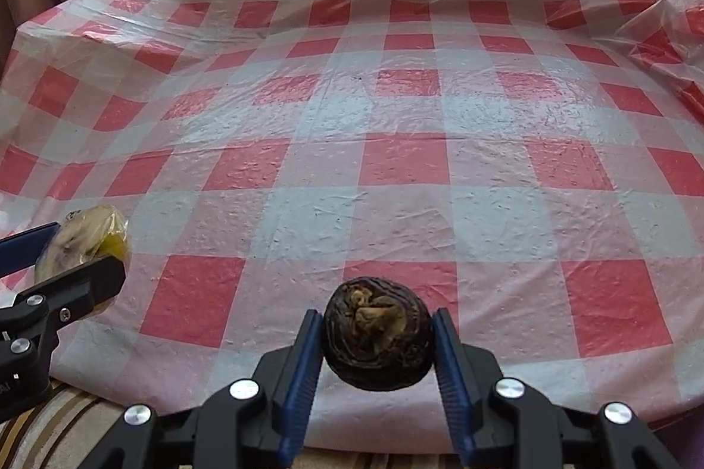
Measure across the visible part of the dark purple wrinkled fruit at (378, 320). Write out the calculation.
Real size: about 3.6 cm
Edge pixels: (378, 278), (378, 390)
Size in pixels = 390 - 278 = 112 px
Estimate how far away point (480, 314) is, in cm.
16.3
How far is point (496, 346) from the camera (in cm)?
15.2
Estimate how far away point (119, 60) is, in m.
0.351
